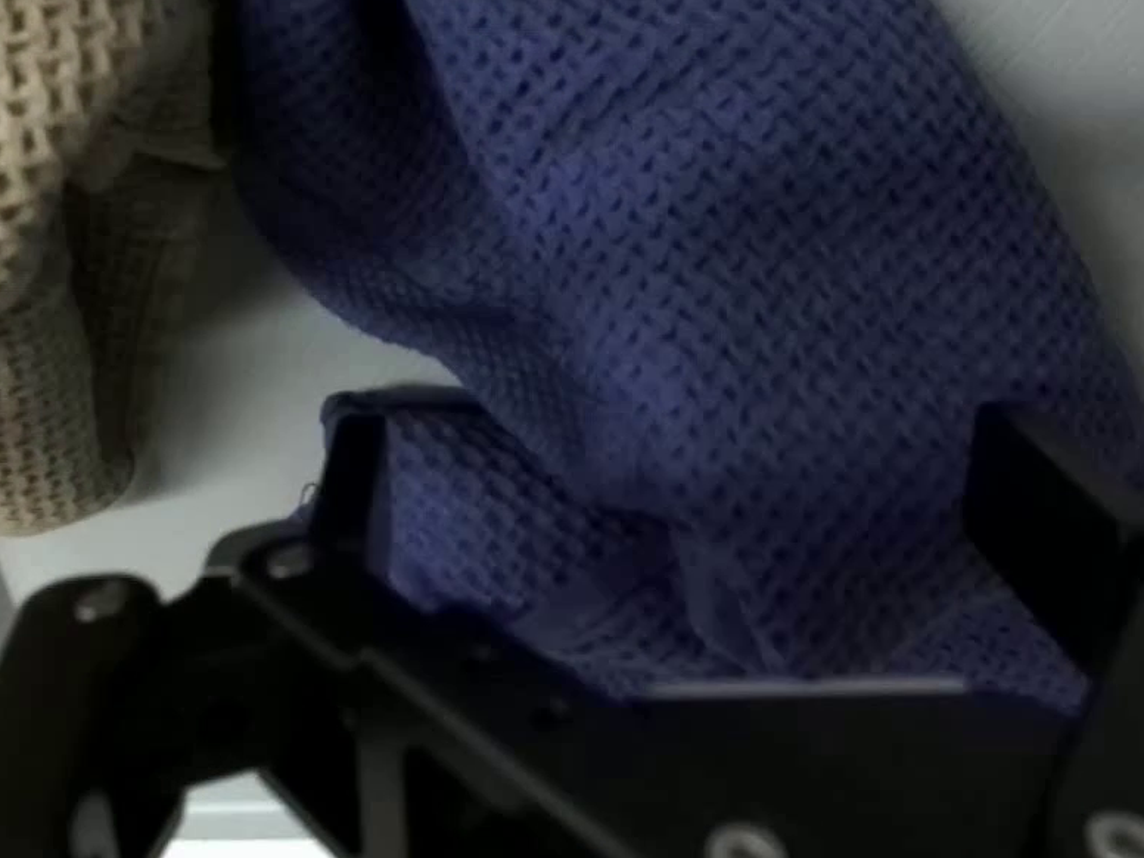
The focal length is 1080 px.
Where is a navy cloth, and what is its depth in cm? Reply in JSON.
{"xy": [634, 170], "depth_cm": 16.7}
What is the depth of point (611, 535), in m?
0.176
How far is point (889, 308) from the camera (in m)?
0.168
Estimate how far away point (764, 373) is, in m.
0.160
